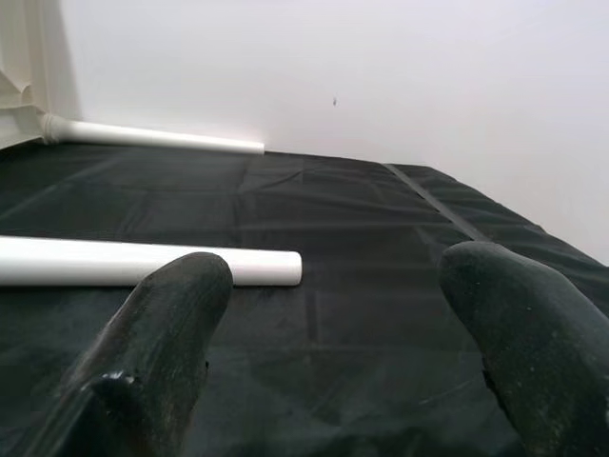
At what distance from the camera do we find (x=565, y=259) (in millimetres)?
383

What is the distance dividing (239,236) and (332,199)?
0.573 feet

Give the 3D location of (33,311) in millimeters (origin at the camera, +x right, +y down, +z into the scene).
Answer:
(-155, 51, 220)

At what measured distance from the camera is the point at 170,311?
0.220ft

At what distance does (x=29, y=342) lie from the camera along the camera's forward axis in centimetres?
19.9

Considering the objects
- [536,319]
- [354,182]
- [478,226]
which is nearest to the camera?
[536,319]

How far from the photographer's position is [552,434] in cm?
6.1

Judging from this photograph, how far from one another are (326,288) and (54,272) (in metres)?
0.179

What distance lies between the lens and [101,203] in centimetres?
38.0

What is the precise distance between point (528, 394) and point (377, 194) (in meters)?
0.470

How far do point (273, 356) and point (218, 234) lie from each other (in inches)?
6.17

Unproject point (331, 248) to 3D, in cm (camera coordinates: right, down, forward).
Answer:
(2.5, 2.3, 34.1)

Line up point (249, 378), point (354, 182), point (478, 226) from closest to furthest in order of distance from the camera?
1. point (249, 378)
2. point (478, 226)
3. point (354, 182)

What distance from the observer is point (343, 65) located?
71.6 cm

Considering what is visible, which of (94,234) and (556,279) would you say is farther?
(94,234)

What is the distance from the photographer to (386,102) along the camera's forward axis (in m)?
0.745

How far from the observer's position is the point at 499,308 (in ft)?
0.253

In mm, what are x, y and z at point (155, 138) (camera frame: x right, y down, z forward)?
(-268, -154, 696)

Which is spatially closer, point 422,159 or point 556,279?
point 556,279

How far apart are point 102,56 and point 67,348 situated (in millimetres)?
638

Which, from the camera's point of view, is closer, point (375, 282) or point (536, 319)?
point (536, 319)

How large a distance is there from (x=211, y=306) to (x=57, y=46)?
776 millimetres

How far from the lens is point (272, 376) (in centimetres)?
19.7
